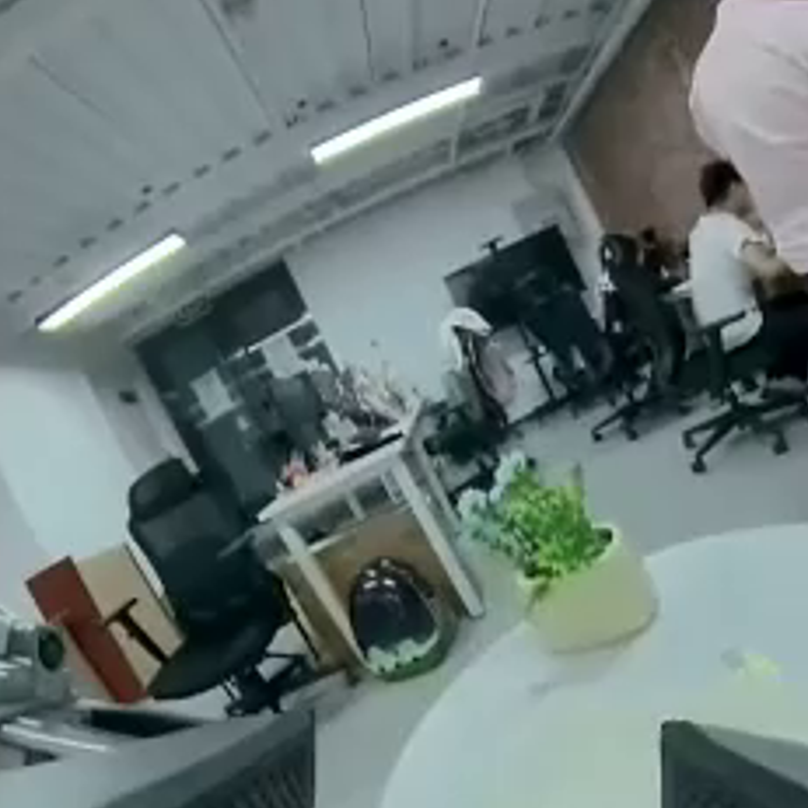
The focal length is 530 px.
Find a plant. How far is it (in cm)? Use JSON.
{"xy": [533, 519], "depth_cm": 43.1}
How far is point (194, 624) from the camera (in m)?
2.010
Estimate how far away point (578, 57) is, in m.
3.783
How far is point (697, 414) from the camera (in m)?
3.262
